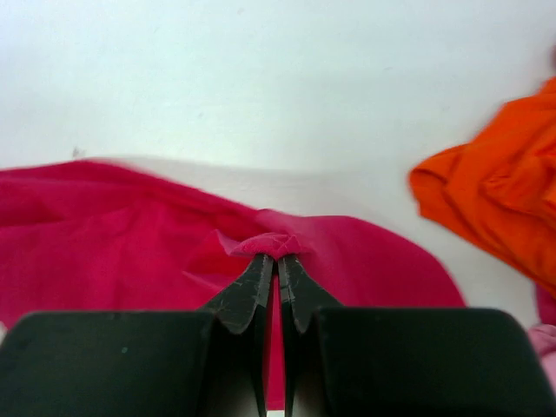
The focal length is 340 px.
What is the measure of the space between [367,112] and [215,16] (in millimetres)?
216

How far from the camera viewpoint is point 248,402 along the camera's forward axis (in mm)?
65

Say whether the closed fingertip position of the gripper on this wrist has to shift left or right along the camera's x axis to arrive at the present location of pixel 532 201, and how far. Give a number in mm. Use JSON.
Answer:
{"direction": "right", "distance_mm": 218}

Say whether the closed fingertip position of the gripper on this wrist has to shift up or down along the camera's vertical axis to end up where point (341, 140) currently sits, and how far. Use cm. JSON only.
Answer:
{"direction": "up", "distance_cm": 9.5}

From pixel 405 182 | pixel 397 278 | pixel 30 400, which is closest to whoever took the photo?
pixel 30 400

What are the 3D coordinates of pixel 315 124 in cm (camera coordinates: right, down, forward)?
(4.6, -9.3, 38.4)

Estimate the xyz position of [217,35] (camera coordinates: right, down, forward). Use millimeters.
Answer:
(-68, -204, 402)

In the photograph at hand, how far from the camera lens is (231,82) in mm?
393

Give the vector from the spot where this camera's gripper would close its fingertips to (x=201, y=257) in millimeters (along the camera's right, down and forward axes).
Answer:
(-69, 27, 176)

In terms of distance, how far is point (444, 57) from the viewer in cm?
39.4

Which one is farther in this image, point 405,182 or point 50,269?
point 405,182

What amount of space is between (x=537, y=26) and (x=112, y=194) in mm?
516

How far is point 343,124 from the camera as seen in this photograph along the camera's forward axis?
38.4cm

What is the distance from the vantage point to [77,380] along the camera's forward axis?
0.097 feet

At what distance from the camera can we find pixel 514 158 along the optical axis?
1.003 feet

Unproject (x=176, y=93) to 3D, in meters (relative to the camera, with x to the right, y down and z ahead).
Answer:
(-0.113, -0.131, 0.392)

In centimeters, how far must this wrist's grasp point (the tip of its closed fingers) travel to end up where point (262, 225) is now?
18.7

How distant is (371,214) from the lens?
36.9cm

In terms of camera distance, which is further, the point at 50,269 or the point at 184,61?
the point at 184,61

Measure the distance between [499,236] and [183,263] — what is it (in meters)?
0.30

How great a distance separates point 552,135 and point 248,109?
0.29 metres

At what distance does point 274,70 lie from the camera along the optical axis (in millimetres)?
395

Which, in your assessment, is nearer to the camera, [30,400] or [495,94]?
[30,400]

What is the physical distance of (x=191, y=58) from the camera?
15.68 inches

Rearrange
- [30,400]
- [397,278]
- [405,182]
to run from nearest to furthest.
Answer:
[30,400] → [397,278] → [405,182]

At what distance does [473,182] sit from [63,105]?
450 mm

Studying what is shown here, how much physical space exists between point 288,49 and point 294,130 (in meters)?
0.10
